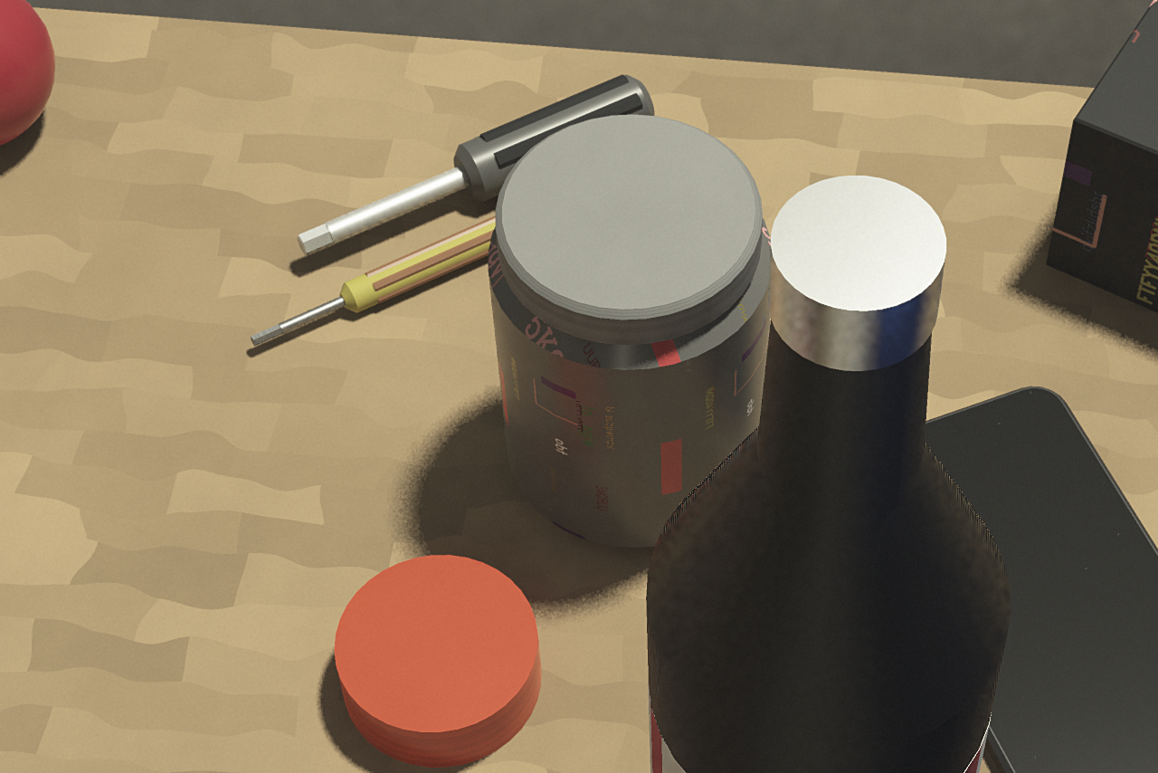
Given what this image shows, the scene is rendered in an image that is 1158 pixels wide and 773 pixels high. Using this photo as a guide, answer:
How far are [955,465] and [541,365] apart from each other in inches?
5.75

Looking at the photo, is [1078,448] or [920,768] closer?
[920,768]

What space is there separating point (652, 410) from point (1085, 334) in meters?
0.18

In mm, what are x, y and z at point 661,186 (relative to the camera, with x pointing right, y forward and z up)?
(23, 671, 55)

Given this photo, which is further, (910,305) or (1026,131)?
(1026,131)

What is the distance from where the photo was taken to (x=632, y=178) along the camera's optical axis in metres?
0.67

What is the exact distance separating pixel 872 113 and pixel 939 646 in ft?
1.26

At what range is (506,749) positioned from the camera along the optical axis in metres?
0.70

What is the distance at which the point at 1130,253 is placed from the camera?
0.77m

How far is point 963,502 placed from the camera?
0.49 meters

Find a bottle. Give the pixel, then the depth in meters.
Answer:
(831, 529), 0.461 meters

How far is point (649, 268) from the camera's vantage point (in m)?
0.65

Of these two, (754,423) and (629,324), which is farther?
(754,423)

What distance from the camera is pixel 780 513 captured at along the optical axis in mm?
465

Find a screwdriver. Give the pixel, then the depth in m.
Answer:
(488,158), 0.806 m

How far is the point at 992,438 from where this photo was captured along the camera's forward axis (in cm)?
74.8

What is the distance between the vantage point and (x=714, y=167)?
2.213ft

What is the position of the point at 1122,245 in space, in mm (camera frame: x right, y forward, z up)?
(171, 769, 44)

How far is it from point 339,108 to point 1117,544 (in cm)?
30.9
